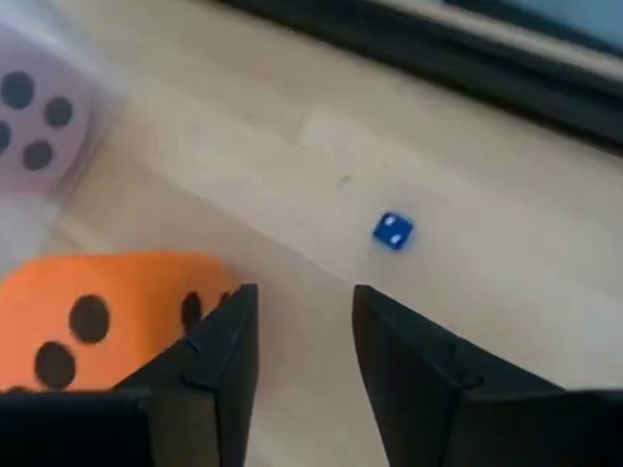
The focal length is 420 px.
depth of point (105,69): 23.6 centimeters.
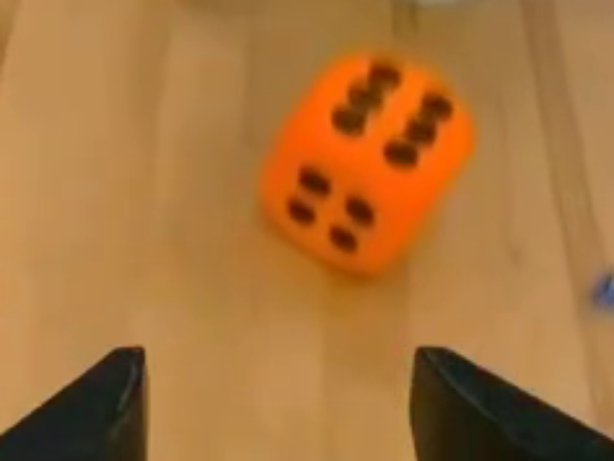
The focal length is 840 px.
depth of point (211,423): 39.0 centimeters.
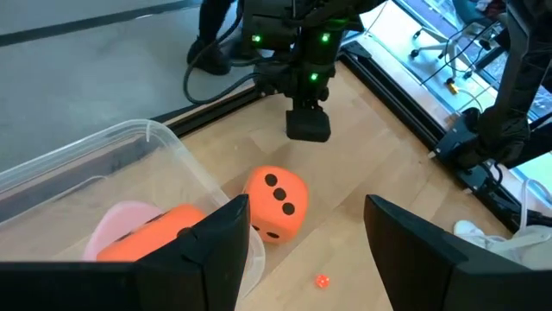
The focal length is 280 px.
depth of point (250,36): 33.5 centimeters.
